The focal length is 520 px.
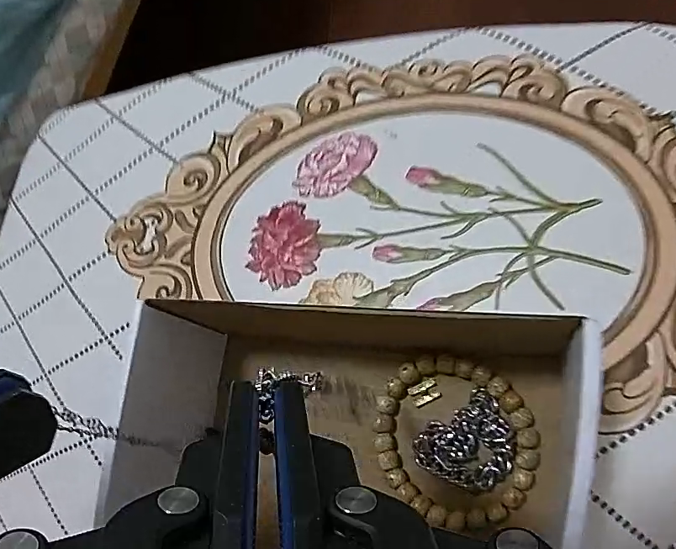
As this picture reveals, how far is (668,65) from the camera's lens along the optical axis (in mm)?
227

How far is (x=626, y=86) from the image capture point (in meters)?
0.234

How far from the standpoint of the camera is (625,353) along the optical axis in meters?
0.202

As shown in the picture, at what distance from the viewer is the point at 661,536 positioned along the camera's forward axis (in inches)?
6.71

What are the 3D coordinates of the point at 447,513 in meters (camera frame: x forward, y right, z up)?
(0.203, 0.050, -0.102)

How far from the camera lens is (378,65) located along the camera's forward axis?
0.958ft

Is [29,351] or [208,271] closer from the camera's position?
[208,271]

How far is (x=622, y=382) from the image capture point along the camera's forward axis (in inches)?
7.83

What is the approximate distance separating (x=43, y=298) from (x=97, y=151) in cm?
12.2

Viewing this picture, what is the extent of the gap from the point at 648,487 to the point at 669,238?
0.111 meters

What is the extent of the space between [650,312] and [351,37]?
2.761 ft

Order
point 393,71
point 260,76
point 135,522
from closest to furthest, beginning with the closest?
point 135,522
point 393,71
point 260,76

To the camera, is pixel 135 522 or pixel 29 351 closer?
pixel 135 522

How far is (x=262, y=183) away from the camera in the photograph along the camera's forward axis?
0.296 metres

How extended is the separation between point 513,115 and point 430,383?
0.469 ft

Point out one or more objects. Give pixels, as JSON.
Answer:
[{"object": "wooden bead bracelet", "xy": [525, 451]}, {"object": "chunky silver link chain", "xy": [462, 442]}, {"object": "fine silver necklace chain", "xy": [101, 431]}]

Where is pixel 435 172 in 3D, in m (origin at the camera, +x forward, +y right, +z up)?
(0.260, 0.050, 0.051)

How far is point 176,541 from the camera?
72 millimetres
